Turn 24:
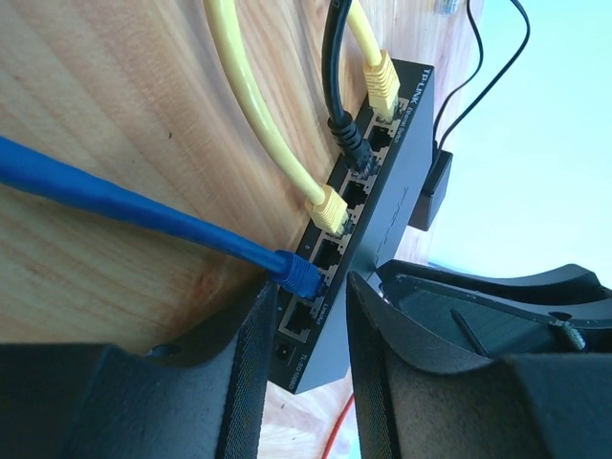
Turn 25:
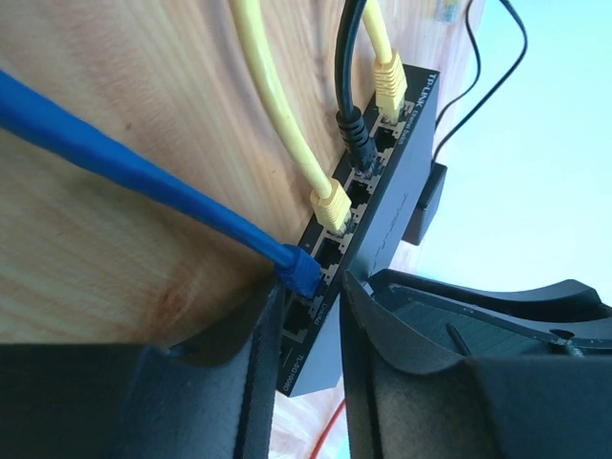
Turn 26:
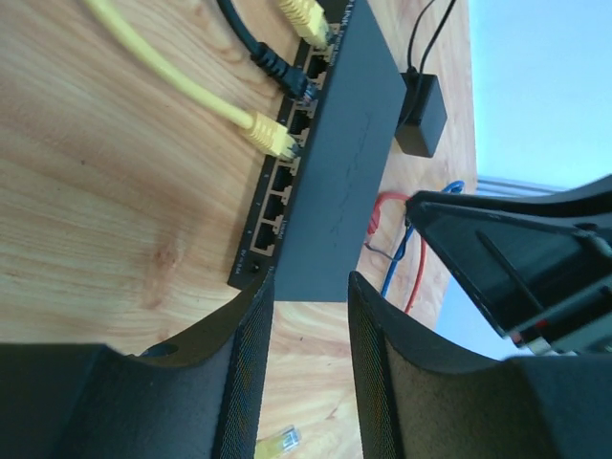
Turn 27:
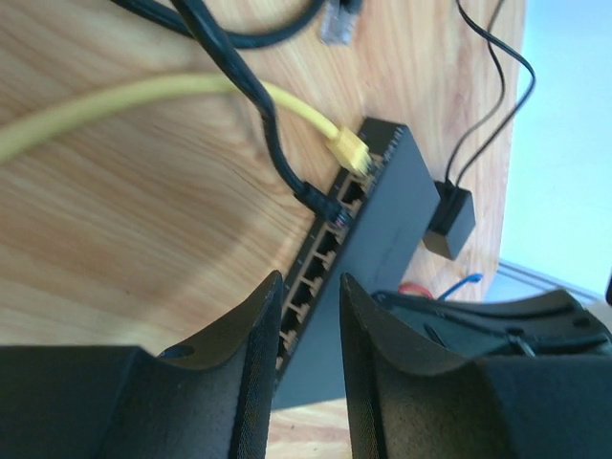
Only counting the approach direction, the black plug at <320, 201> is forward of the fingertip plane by 3.8 cm.
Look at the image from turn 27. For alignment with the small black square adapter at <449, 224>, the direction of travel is right.
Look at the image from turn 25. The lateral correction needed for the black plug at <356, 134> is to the right.
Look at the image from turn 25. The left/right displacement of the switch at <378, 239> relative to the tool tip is 3.2 cm to the right.
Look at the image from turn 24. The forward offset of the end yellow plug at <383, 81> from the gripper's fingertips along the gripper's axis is 6.0 cm.
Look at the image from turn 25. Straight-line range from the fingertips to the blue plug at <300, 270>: 2.3 cm.
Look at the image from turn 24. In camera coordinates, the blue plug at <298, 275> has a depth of 13.4 cm.
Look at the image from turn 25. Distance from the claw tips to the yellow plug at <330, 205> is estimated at 3.4 cm.
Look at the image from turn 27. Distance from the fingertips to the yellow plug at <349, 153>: 6.3 cm.
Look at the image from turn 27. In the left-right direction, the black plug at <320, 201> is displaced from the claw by 0.5 cm to the right.
